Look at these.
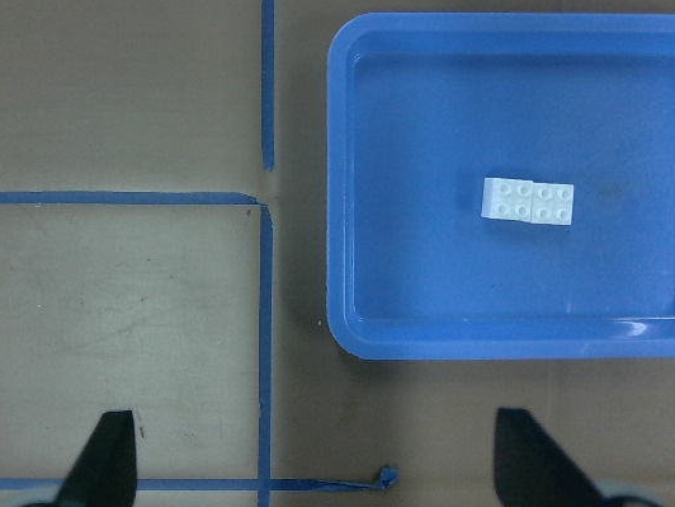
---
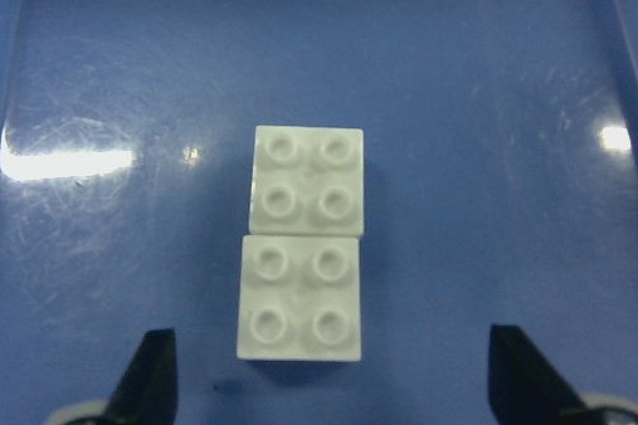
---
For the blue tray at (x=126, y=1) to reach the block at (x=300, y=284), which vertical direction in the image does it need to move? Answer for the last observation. down
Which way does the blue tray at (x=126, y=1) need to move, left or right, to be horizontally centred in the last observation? right
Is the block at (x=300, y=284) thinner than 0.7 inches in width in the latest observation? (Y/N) N
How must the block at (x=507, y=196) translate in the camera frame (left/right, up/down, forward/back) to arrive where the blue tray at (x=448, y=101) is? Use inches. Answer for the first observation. left by 1.6; up by 3.1; forward by 0.7
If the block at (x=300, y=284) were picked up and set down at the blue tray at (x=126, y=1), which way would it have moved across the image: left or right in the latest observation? left
